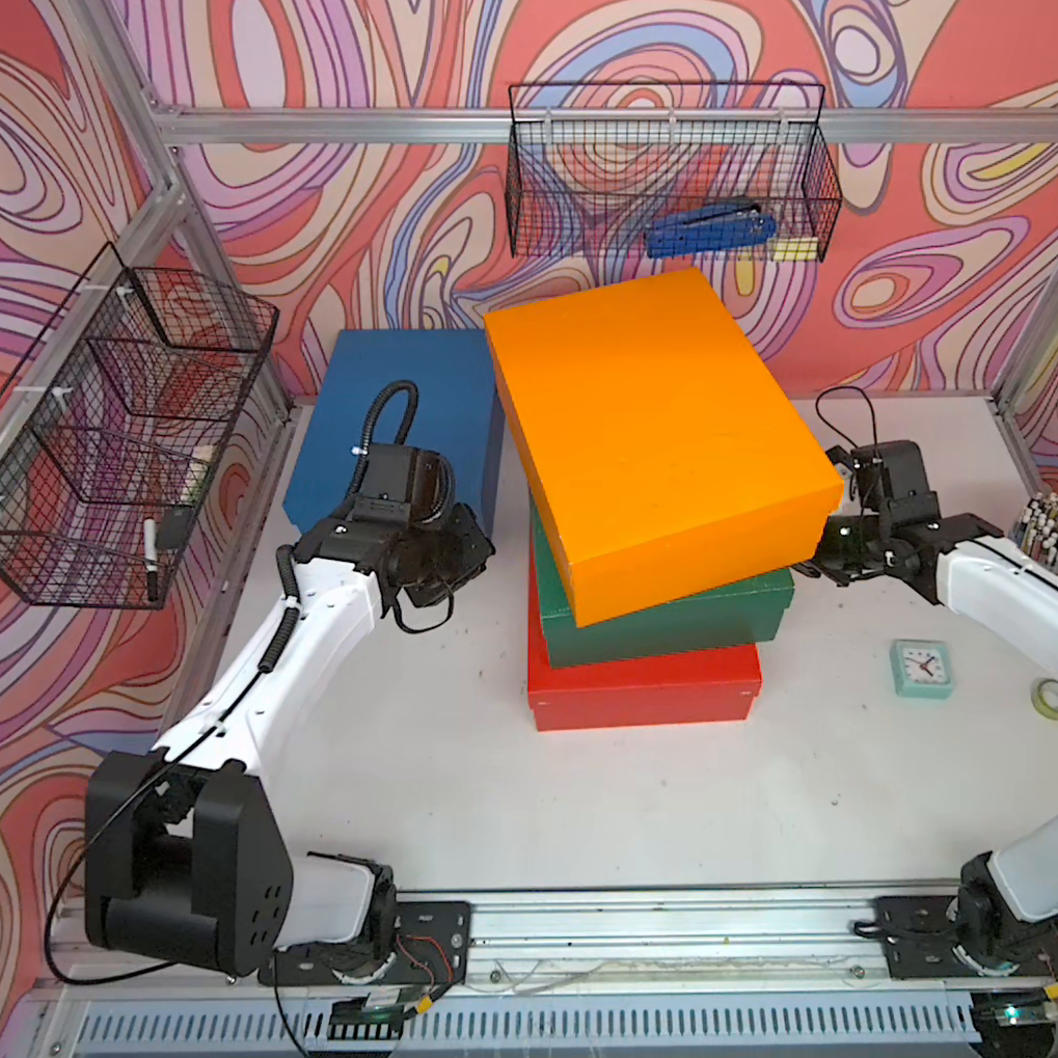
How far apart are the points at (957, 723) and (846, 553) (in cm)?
31.6
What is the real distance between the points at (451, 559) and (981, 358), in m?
0.934
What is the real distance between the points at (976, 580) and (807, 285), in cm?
63.7
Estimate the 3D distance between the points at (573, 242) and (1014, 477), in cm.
73.8
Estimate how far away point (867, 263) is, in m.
1.090
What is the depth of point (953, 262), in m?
1.091
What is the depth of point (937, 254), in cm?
105.8
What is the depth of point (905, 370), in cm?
124.6
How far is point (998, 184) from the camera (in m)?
0.997
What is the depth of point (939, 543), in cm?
64.2
